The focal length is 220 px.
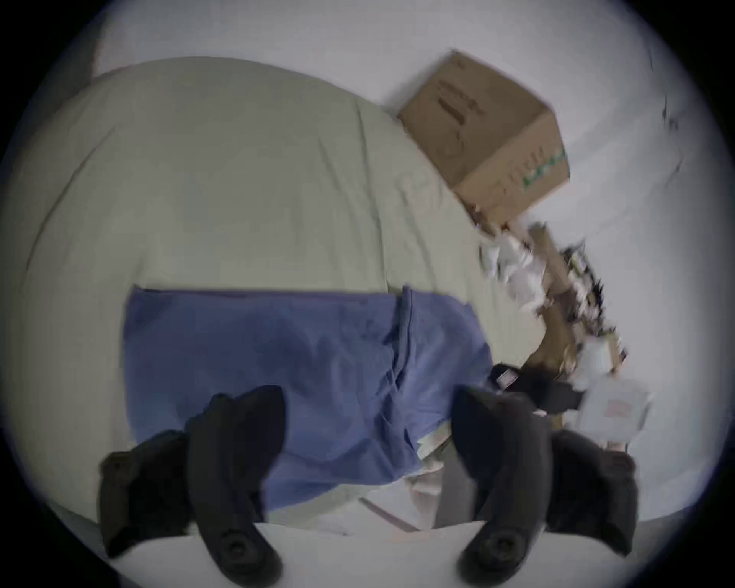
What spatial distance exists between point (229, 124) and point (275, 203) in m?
0.19

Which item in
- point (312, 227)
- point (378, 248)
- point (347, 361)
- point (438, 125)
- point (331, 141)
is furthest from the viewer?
point (438, 125)

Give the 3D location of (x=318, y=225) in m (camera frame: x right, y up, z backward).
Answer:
(-0.057, 0.081, -0.239)

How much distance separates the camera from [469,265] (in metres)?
0.46

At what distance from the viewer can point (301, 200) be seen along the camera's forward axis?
237mm

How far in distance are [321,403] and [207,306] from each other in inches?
4.68

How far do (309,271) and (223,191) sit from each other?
0.13m

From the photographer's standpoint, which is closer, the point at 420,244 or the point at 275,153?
the point at 275,153

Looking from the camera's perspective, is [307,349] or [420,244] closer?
[307,349]

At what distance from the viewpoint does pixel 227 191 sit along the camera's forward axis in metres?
0.18

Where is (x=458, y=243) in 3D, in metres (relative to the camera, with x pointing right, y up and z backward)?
(0.212, 0.121, -0.471)

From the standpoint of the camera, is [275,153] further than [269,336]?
Yes

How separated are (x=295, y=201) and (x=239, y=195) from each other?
0.219ft

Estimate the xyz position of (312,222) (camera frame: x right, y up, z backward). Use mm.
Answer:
(-63, 83, -235)

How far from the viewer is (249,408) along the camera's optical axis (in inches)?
2.64

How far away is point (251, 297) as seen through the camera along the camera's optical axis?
164 mm

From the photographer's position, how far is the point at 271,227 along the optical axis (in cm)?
20.1

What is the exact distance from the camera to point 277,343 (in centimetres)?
16.2

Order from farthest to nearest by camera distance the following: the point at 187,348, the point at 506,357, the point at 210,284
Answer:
the point at 506,357, the point at 210,284, the point at 187,348

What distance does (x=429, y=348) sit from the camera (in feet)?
0.82

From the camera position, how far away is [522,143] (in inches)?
18.91

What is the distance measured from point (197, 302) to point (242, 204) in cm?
11.4

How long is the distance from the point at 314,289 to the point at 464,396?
0.523 feet
